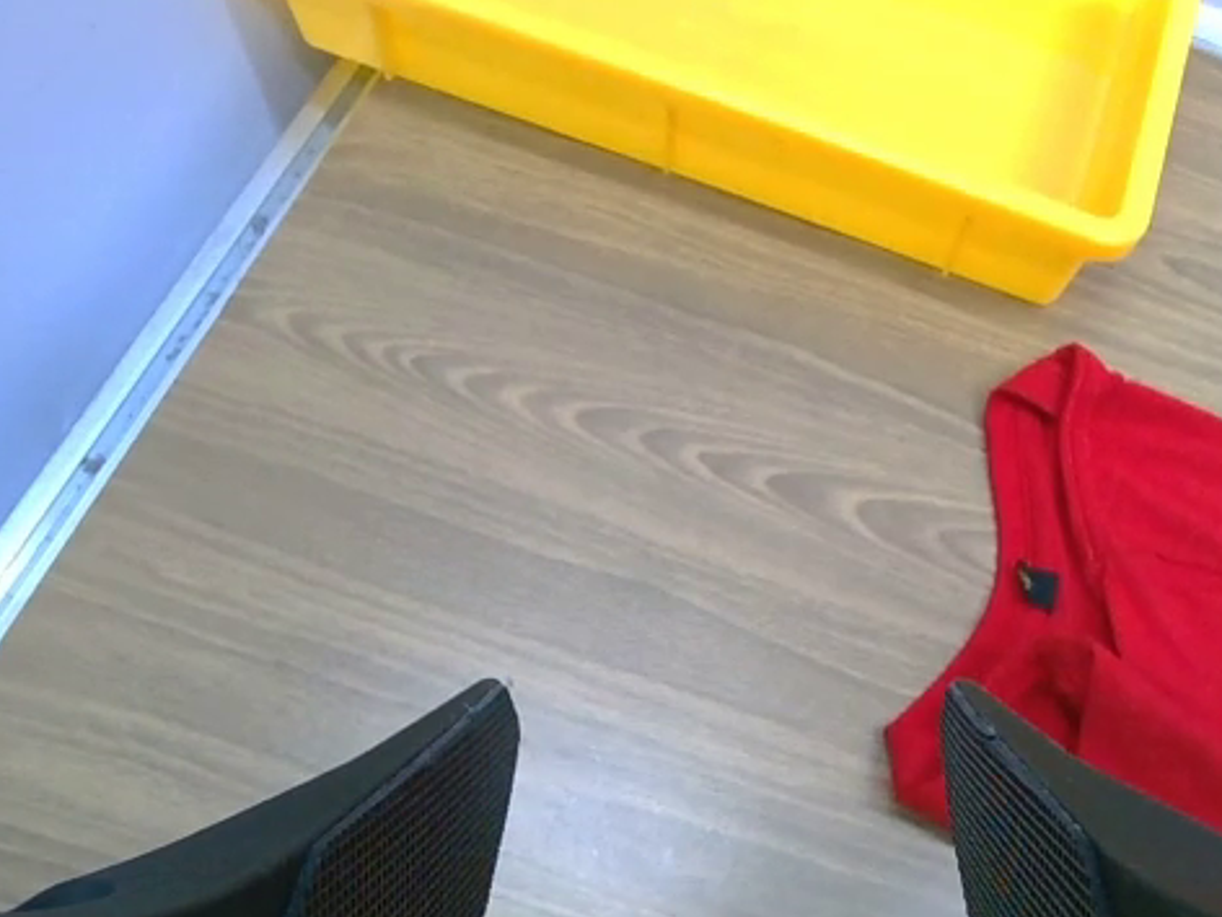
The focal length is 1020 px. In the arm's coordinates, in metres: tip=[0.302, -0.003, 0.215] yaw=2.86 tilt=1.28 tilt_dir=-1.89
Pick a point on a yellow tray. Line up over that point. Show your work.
Yellow tray: at (956, 107)
Going straight down, the gripper lands at: (661, 875)
Offset right in the picture ≈ 0.122 m
Offset up in the picture ≈ 0.346 m
Picture right, in the arm's axes = (cos(yaw), sin(yaw)) = (cos(2.86), sin(2.86)) = (-0.961, 0.278)
Picture up, in the arm's axes = (-sin(yaw), cos(yaw)) = (-0.278, -0.961)
Move = offset right × picture right + offset up × picture up = 0.122 × (-0.961, 0.278) + 0.346 × (-0.278, -0.961) = (-0.213, -0.299) m
New position = tip + move = (0.302, -0.003) + (-0.213, -0.299) = (0.089, -0.302) m
Length of the move = √((-0.213)² + (-0.299)²) = 0.367 m
Already lined up (within 0.02 m)? 0.367 ≥ 0.02, so no
